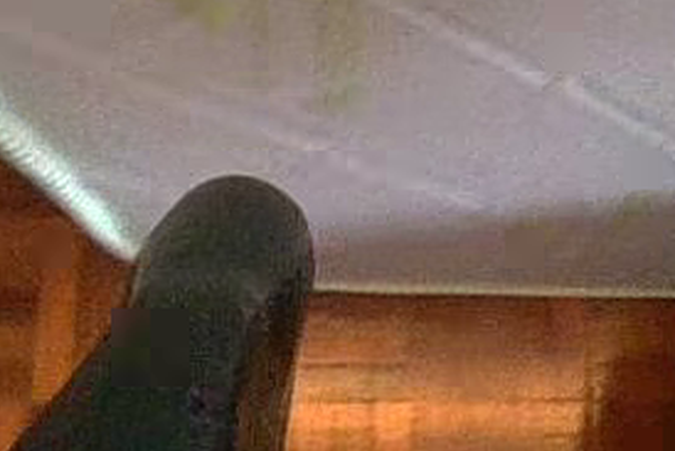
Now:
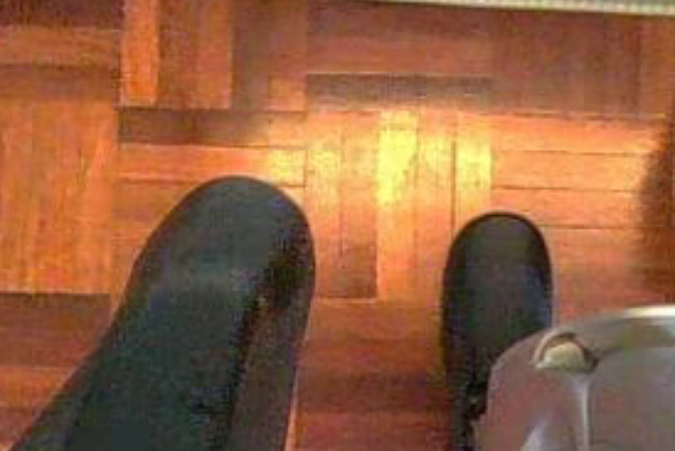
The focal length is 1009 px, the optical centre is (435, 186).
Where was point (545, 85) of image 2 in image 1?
[460, 370]
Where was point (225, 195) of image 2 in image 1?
on the gripper
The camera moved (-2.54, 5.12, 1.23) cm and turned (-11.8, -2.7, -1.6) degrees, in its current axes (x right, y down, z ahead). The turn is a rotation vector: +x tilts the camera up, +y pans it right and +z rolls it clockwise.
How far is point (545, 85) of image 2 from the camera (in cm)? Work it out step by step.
Match in image 1: (460, 370)
Lens distortion: small
With the camera's turn undone = (460, 370) rotated by (11.8, 2.7, 1.6) degrees = (505, 162)
Disparity in y = 162 - 85 = 77 px
Pixels from centre = 162 - 186 = -24 px
Depth = (focal length * move down - pixels from centre * move ahead) / disparity = (1009 * 5.12 - (-24) * 1.23) / 77 = (5166.08 - (-29.52)) / 77 = 5195.6 / 77 = 67.5 cm
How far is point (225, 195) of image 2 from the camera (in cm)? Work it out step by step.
Match in image 1: it moves with the camera, so can't triangulate
Estimated depth ~ 9.7 cm
